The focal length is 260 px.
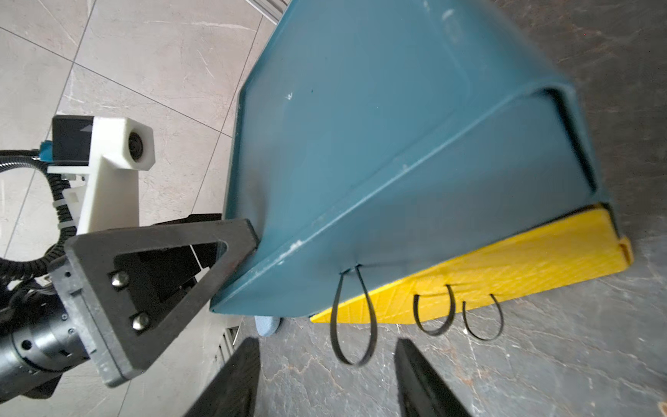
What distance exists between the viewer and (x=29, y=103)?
0.405 metres

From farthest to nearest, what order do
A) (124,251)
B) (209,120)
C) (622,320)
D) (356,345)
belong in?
(209,120), (356,345), (622,320), (124,251)

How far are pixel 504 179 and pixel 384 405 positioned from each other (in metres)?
0.306

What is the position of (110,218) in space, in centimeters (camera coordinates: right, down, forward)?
(-14.6, 0.6, 16.7)

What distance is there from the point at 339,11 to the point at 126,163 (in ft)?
0.524

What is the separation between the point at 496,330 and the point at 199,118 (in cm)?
60.2

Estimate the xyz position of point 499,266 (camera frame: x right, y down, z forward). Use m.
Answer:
(0.089, 0.029, 0.140)

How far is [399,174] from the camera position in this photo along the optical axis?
0.235 ft

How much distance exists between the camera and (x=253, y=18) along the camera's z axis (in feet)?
1.830

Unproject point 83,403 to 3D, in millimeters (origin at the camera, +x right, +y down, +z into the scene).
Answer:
(-524, 381, 541)

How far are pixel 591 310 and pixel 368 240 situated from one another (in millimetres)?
209

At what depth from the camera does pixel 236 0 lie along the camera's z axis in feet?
1.747

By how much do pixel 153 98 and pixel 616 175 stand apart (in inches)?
26.09

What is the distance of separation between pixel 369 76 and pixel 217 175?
567 mm

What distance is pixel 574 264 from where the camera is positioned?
0.494 ft

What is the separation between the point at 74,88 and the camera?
1.412 feet

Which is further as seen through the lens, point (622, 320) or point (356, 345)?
point (356, 345)

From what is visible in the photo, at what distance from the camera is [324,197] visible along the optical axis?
10.3 centimetres

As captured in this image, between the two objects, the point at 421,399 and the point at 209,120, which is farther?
the point at 209,120

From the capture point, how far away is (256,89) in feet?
0.734

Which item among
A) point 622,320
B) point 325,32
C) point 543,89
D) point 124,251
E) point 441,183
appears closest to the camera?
point 543,89

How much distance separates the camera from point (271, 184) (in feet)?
0.480

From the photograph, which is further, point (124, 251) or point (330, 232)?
point (124, 251)
